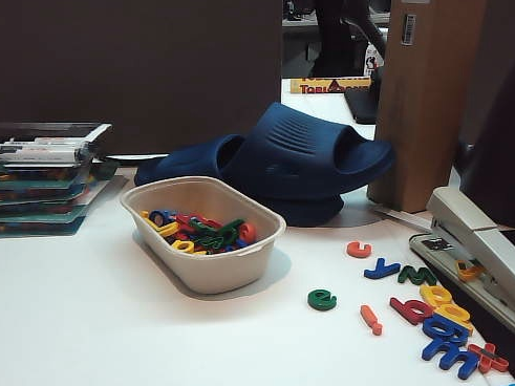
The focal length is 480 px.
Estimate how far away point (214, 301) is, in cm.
40.9
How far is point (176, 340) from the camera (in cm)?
36.5
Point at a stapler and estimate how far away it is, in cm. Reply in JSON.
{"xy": [465, 240], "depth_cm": 41.2}
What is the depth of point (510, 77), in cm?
50.0
